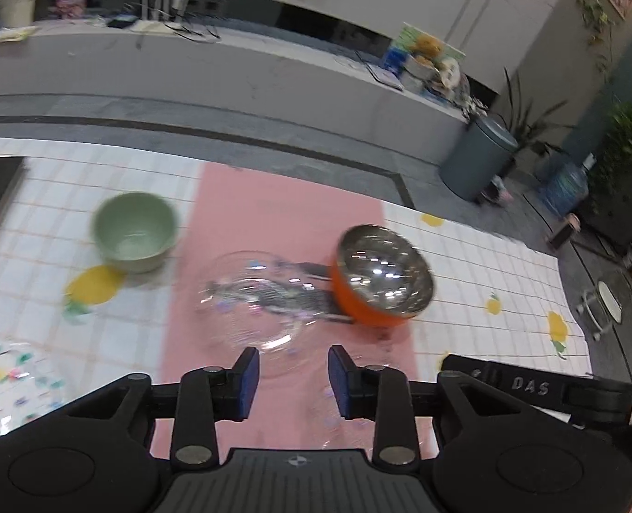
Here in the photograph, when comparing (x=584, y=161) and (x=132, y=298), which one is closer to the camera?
(x=132, y=298)

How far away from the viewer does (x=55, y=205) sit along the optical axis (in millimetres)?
346

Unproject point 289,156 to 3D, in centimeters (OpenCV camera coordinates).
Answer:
(-9.7, -38.4, 129.3)

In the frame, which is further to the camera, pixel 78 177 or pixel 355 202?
pixel 355 202

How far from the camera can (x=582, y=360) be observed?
0.55 meters

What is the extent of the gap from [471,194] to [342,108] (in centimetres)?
75.5

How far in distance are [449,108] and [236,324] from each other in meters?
1.61

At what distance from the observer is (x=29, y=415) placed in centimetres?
20.0

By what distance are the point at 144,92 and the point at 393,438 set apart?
1535 mm

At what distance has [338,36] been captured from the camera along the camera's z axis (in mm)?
1403

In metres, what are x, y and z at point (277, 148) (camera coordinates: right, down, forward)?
(-0.146, -0.420, 1.298)

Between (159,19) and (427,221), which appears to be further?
(159,19)

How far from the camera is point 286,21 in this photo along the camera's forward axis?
51.85 inches

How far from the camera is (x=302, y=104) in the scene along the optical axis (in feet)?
4.55

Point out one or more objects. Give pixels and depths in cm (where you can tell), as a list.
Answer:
- green bowl (135, 231): 34.8 cm
- painted plate (2, 393)
- pink runner (276, 203): 47.8 cm

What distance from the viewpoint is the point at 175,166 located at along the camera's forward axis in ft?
1.51

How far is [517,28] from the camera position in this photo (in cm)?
129.6

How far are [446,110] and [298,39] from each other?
0.77m
